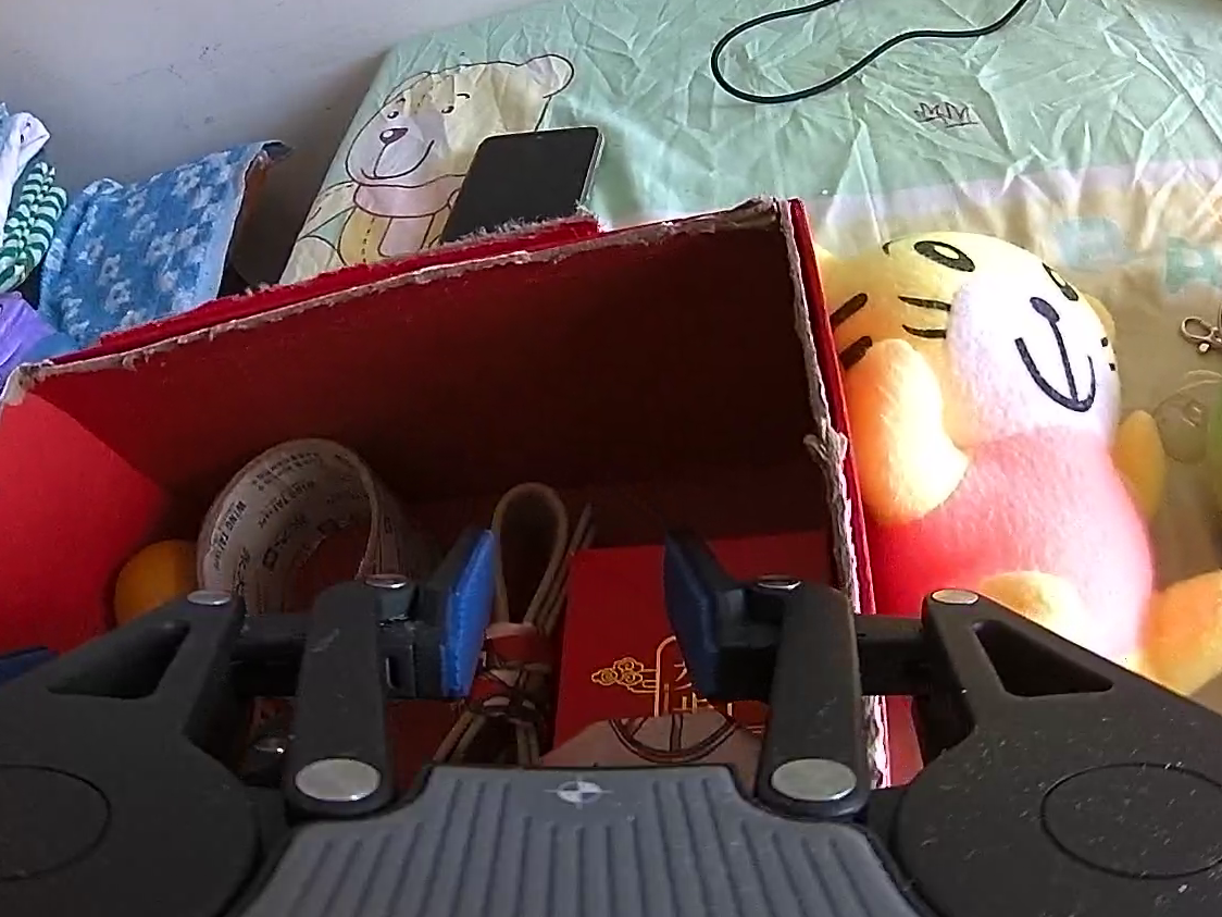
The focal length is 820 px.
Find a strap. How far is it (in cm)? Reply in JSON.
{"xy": [531, 544], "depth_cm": 25.8}
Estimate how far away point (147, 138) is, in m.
0.70
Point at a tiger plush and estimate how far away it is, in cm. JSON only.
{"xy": [1004, 446], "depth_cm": 19.2}
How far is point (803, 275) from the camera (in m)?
0.18
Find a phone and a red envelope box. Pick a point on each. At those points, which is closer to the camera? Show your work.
Phone: pixel (525, 180), depth: about 42.0 cm
Red envelope box: pixel (634, 642), depth: about 22.3 cm
Depths: 22.3 < 42.0
Answer: red envelope box
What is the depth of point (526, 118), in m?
0.47
